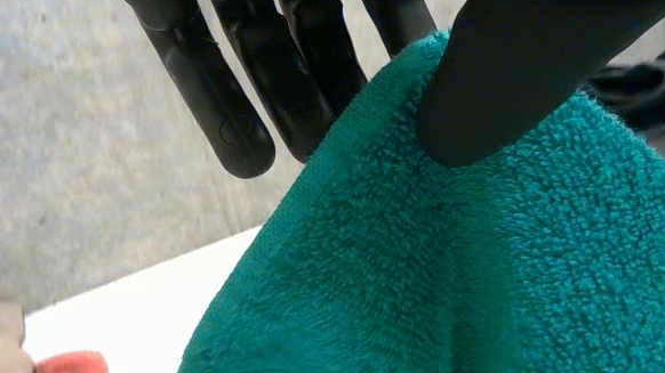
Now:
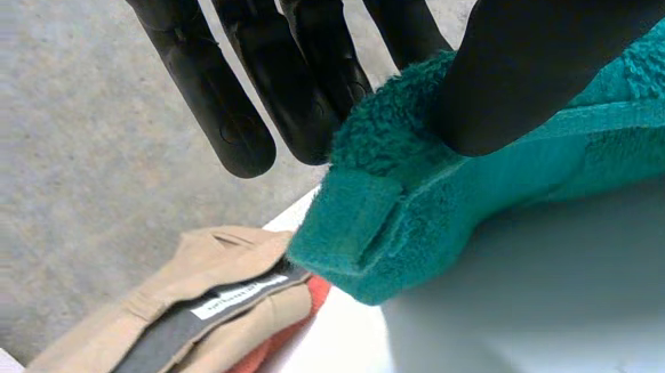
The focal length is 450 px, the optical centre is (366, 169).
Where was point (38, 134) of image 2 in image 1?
out of view
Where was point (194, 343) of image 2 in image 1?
out of view
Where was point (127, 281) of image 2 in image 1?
out of view
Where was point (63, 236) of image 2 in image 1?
out of view
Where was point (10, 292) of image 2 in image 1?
out of view
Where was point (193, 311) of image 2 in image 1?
out of view
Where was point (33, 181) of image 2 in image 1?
out of view
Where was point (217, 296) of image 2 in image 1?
out of view
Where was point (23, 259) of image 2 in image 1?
out of view
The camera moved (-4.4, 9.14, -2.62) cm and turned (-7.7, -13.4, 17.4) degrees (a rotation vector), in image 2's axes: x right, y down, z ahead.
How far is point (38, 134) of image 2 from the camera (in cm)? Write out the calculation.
Match in image 1: out of view, so can't triangulate
Depth ≈ 53.6 cm
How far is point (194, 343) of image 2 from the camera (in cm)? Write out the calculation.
Match in image 1: out of view, so can't triangulate
Depth ≈ 28.1 cm
